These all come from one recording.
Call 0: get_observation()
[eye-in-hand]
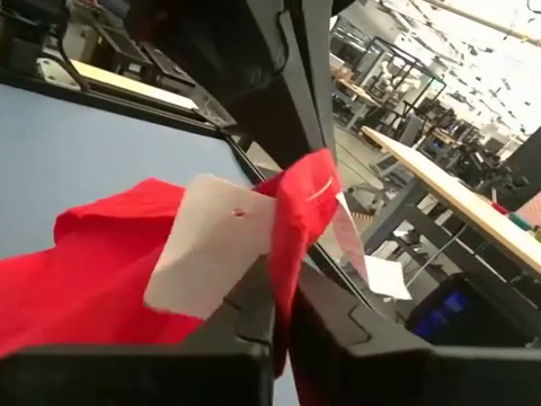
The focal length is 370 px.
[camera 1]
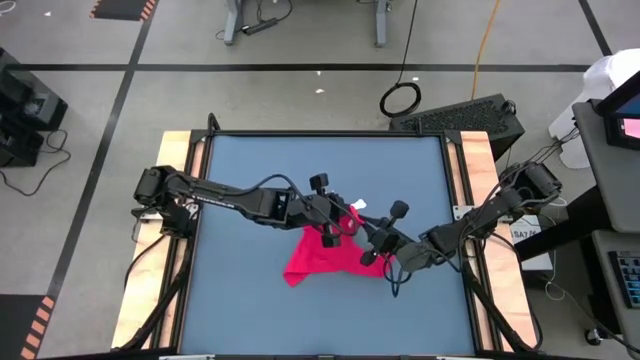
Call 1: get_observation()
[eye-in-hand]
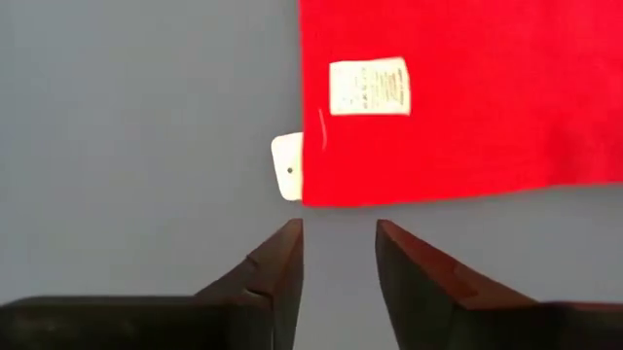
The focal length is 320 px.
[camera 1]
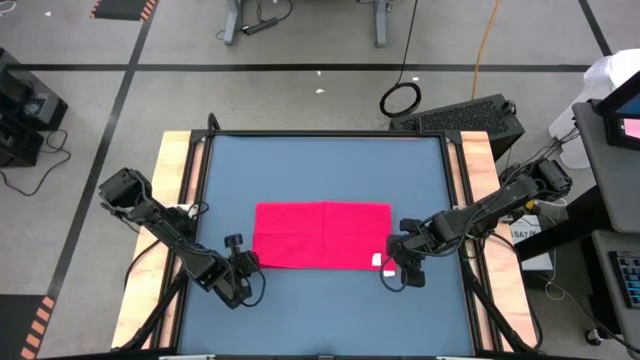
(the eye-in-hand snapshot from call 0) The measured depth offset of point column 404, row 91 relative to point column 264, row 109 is 491 cm.
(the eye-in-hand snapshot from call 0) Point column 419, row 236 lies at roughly 288 cm from the camera.
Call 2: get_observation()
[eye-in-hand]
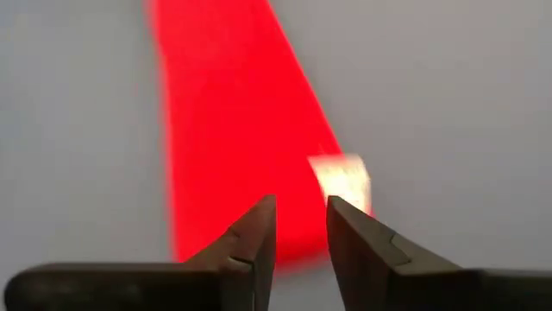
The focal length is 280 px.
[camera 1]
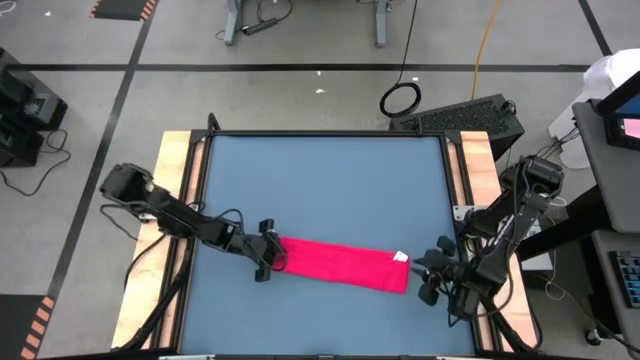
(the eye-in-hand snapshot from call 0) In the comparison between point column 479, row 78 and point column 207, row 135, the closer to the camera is point column 207, row 135.
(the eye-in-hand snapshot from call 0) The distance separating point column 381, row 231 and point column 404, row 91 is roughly 320 cm.
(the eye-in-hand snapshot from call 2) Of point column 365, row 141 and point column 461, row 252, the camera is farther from point column 365, row 141.
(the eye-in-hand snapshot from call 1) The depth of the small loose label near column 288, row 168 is 17 cm.
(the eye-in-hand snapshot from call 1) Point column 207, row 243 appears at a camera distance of 18 cm.
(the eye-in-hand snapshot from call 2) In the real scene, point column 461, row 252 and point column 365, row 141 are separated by 9 cm, point to point.
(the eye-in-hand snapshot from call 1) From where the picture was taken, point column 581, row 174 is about 15 cm away.
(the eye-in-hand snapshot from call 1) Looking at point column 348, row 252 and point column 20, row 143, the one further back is point column 20, row 143.
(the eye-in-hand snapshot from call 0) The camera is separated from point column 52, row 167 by 38 cm.
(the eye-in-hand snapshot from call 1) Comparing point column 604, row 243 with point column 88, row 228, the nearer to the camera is point column 604, row 243.
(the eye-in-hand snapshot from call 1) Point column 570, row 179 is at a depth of 15 cm.
